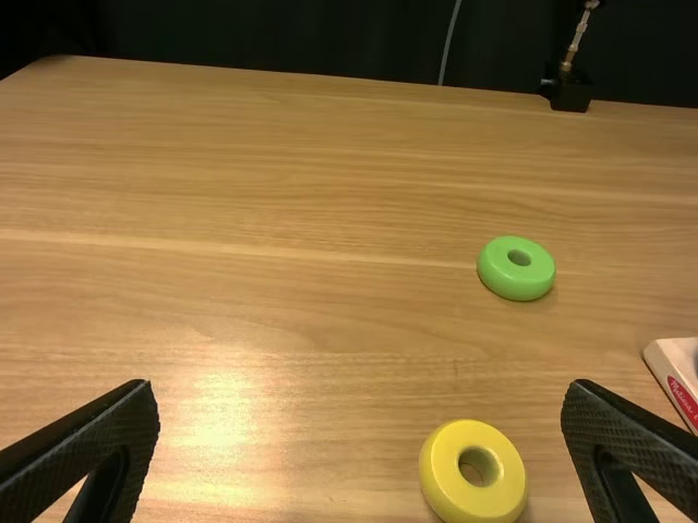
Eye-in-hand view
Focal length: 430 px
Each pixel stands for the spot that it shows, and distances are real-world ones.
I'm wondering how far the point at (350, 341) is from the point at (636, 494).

20.0 centimeters.

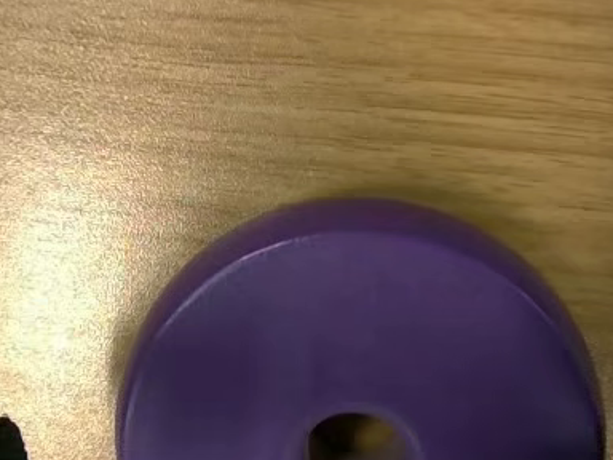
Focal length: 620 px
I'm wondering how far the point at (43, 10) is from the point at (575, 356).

10.1 centimeters.

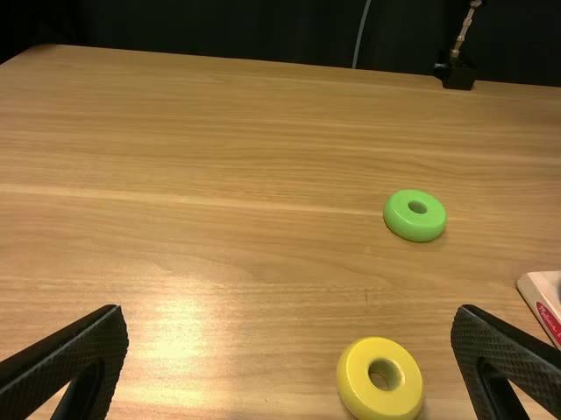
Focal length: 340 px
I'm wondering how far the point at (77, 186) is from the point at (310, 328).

24.5 centimeters.

